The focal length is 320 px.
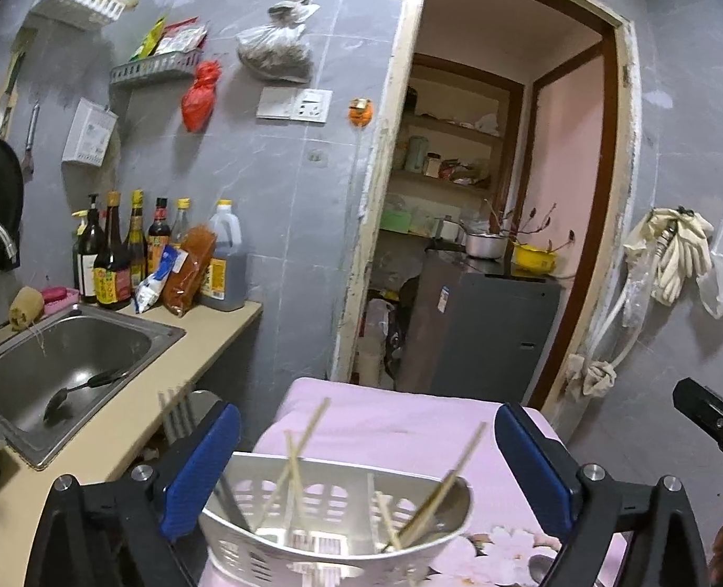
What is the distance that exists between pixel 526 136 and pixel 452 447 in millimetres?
1985

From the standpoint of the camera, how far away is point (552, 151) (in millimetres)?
1387

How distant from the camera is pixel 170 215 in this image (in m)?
0.742

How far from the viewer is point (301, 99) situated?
2.163 ft

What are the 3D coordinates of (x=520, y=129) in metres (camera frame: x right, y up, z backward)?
(1.013, 1.079, -1.708)

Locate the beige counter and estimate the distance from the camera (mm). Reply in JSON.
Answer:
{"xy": [110, 447], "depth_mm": 264}

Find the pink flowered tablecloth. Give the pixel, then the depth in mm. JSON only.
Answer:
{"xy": [415, 421], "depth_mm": 444}

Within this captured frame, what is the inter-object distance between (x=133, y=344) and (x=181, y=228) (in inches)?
13.29

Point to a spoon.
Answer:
(541, 568)

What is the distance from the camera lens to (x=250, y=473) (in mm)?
196

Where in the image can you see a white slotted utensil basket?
(331, 552)

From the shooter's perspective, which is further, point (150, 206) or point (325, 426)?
point (150, 206)

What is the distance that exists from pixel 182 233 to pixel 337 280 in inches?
16.81

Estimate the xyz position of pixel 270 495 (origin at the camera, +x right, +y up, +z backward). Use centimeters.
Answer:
(-7.1, -15.3, -20.4)

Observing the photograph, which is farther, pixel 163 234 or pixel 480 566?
pixel 163 234

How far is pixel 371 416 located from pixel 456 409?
15.4 centimetres

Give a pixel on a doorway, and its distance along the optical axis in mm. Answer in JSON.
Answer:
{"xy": [478, 243], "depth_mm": 1439}

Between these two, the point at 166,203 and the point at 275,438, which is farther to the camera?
the point at 166,203

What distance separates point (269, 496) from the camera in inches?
8.07

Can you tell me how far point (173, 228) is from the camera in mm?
736

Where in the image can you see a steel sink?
(74, 363)

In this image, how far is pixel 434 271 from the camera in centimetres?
145.5

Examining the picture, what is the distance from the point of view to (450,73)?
1.681m
